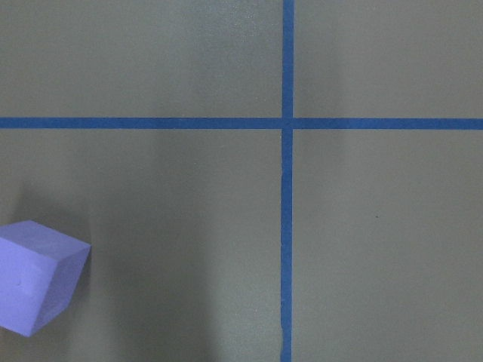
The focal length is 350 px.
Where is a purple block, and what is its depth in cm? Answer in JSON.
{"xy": [42, 260], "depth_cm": 24.7}
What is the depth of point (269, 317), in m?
0.318
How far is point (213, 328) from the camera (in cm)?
31.8
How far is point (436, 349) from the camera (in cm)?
31.9
